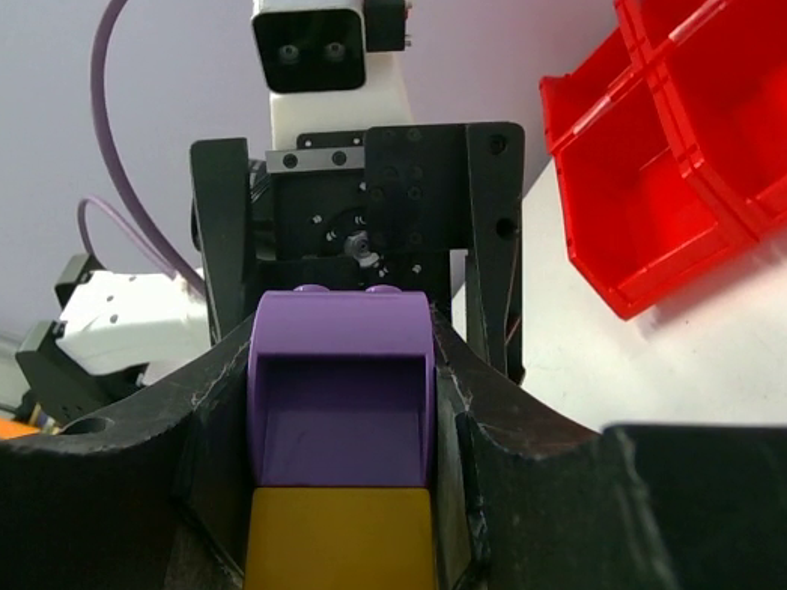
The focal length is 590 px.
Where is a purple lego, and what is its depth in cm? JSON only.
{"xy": [340, 408], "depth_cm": 10.5}
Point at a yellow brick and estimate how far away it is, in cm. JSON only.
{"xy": [327, 547], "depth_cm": 9.6}
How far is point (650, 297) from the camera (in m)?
0.458
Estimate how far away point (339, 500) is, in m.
0.098
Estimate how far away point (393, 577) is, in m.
0.095
